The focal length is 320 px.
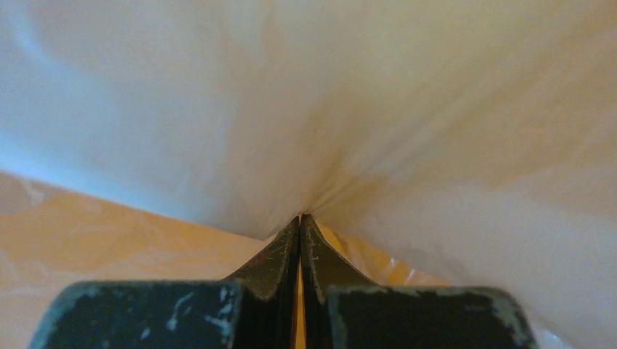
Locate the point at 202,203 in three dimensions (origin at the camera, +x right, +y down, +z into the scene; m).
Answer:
(-0.057, 0.015, 0.167)

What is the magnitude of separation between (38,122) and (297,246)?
155mm

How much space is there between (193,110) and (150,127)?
0.025m

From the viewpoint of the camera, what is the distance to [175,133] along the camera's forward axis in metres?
0.156

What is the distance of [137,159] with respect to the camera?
0.162 meters

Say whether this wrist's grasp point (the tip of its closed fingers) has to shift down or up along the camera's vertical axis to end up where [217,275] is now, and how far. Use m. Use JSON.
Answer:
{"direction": "down", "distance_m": 0.030}

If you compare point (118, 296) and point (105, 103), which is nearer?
point (118, 296)

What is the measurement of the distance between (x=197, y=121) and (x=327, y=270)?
0.106m

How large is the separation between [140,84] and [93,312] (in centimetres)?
14.6

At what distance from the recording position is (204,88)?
149mm

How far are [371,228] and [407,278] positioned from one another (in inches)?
1.24

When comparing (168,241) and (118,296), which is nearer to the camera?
(118,296)

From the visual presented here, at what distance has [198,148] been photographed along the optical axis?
158 mm

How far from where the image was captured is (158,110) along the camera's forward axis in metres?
0.154

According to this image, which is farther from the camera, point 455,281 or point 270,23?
point 455,281

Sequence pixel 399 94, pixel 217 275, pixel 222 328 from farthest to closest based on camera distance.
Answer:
pixel 217 275 > pixel 399 94 > pixel 222 328

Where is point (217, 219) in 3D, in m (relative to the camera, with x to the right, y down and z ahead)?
(-0.049, 0.023, 0.170)

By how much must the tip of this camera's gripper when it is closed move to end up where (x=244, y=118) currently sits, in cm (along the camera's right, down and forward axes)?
(-2.7, -4.8, 0.3)

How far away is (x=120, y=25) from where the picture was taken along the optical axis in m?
0.148

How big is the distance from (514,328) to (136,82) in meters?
0.171

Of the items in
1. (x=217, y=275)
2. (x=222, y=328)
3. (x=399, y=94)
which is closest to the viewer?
(x=222, y=328)

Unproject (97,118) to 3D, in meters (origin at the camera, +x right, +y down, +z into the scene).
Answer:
(-0.107, -0.030, 0.158)

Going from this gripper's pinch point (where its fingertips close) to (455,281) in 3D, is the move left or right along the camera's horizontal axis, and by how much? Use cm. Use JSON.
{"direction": "right", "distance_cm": 8.0}

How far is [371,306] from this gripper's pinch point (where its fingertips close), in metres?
0.118

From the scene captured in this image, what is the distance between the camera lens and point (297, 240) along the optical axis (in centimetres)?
10.8

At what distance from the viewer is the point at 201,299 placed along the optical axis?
32mm

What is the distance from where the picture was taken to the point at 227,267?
0.537 ft
